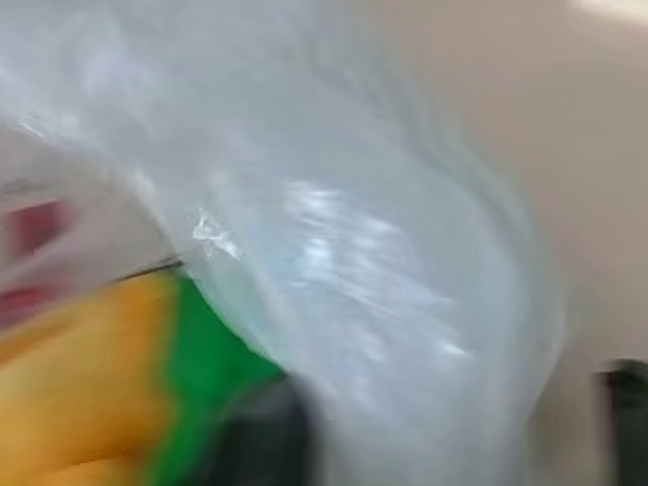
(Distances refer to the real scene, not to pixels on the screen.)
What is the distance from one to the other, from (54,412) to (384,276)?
50mm

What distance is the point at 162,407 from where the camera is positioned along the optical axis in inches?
4.06

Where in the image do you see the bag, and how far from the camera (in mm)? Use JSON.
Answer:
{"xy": [400, 310], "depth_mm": 100}

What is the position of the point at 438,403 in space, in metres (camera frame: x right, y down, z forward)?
(0.015, 0.021, 0.095)

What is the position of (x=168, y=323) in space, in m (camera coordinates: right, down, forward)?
(-0.022, 0.011, 0.107)

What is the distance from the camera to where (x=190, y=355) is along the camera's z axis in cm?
10.4

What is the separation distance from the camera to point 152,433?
10.2 centimetres

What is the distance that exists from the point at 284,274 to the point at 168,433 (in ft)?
0.09

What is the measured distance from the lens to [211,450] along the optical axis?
0.08 meters

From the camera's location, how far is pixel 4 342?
0.11m

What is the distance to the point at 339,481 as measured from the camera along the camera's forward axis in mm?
89

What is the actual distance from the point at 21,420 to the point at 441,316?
6.1 cm

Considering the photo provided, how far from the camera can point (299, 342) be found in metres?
0.10

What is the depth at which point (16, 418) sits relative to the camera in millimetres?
107
